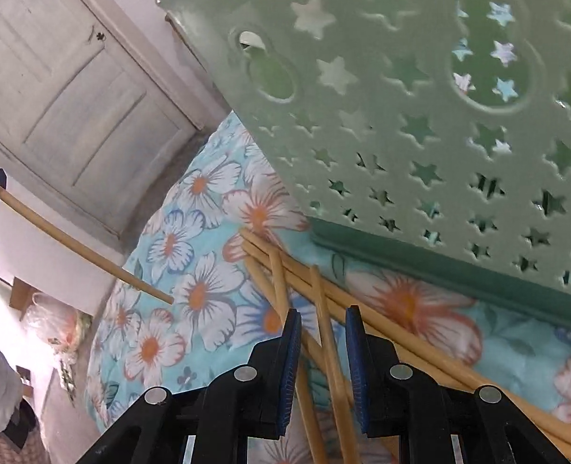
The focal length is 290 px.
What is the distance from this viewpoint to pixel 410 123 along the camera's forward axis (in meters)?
0.07

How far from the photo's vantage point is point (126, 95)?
1.29 metres

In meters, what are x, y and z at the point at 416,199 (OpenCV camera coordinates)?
(0.043, -0.011, 0.088)

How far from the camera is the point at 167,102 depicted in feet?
4.78

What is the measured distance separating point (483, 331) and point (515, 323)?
1.5 cm

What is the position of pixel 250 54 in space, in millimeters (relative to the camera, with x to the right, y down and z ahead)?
(-12, -53, 76)

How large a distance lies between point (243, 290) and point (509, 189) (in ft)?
0.47

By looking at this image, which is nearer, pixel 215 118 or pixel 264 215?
pixel 264 215

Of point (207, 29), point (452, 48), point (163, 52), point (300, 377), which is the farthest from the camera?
point (163, 52)

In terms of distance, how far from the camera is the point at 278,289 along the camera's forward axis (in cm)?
15.2

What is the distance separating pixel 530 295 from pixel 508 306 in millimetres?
13

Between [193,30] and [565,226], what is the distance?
0.13 meters

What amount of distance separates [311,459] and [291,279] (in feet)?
0.31

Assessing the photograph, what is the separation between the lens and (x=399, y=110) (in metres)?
0.06

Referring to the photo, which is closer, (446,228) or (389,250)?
(446,228)

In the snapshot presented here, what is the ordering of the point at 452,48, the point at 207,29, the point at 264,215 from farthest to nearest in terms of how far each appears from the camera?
1. the point at 264,215
2. the point at 207,29
3. the point at 452,48

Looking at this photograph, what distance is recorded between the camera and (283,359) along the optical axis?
0.09m

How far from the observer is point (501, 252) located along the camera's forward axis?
0.08 meters

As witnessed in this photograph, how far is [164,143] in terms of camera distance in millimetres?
1557

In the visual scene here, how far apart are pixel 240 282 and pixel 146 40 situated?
1465 millimetres

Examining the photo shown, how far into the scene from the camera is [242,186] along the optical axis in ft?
0.67

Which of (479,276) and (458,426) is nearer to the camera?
(458,426)

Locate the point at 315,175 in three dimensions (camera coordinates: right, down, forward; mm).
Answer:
(12, -23, 114)
